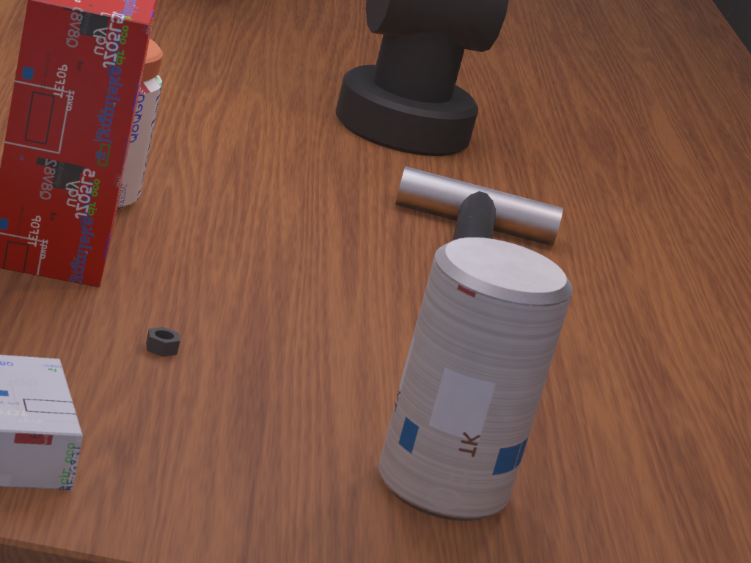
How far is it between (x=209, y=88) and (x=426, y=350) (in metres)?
0.576

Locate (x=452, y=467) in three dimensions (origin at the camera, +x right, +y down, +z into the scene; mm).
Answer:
(36, 87, 847)

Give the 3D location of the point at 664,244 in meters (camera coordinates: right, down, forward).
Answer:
(0.204, -0.026, 1.288)

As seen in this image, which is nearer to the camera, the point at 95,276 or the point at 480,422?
the point at 480,422

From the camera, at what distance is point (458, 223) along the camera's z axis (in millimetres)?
1177

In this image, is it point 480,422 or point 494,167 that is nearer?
point 480,422

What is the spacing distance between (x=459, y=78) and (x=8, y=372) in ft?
2.576

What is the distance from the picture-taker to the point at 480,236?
114.4 centimetres

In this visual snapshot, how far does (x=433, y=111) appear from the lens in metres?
1.328

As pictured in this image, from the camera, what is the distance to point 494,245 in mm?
860

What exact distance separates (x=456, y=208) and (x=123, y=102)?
32.1 cm

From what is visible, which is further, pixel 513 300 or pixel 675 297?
pixel 675 297

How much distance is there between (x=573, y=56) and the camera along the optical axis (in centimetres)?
170.8

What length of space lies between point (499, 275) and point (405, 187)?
0.397 m

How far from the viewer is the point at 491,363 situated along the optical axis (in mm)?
826

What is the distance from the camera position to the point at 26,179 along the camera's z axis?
3.206 ft

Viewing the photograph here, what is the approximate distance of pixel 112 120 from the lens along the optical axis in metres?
0.966
